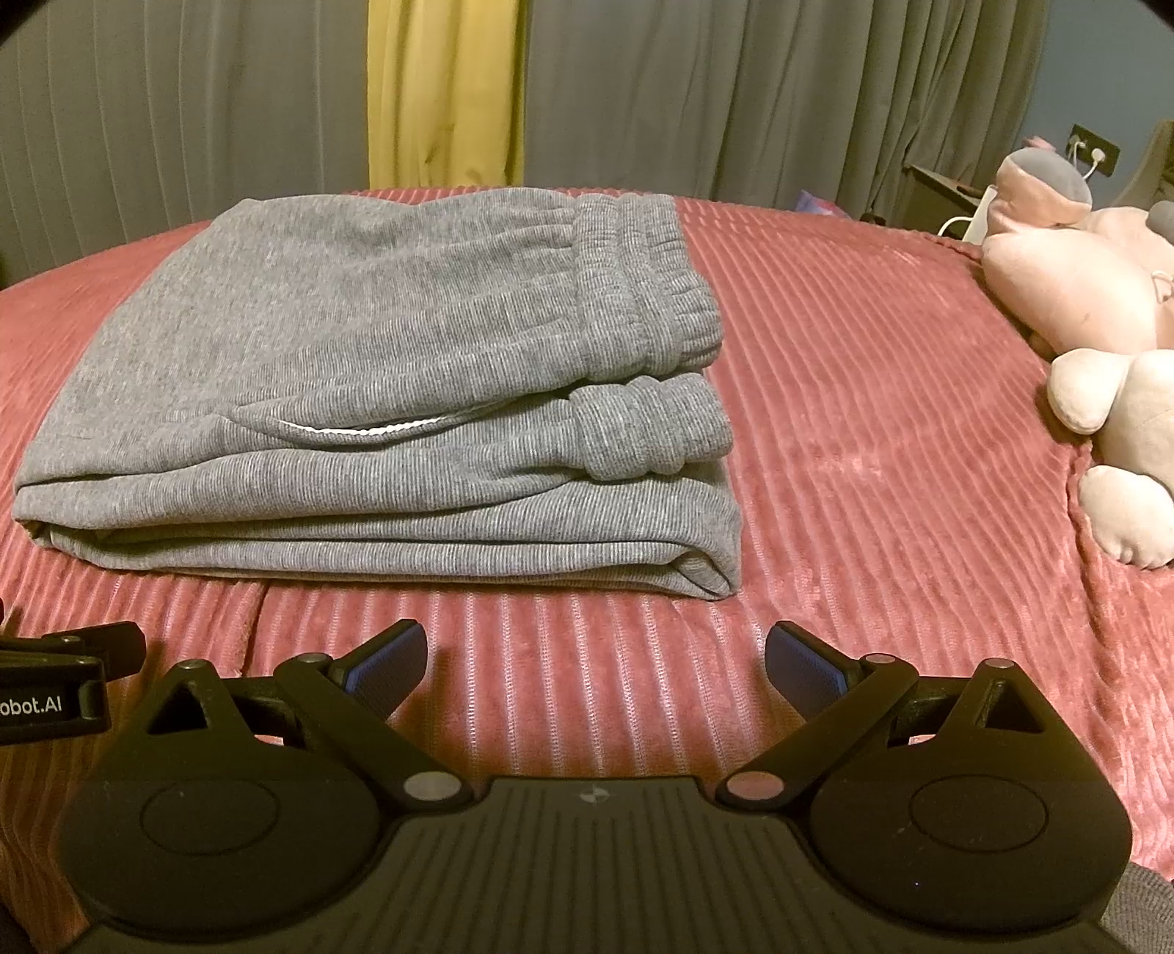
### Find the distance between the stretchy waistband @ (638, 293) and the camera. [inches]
I'd say 7.2 in.

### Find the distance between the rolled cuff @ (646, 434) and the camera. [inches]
I'd say 6.7 in.

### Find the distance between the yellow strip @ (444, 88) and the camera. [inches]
I'd say 32.5 in.

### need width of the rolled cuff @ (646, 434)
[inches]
Roughly 1.3 in.

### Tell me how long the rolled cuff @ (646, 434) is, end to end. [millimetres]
It comes to about 48 mm.

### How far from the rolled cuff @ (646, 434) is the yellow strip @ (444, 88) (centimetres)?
Roughly 108.7 cm.

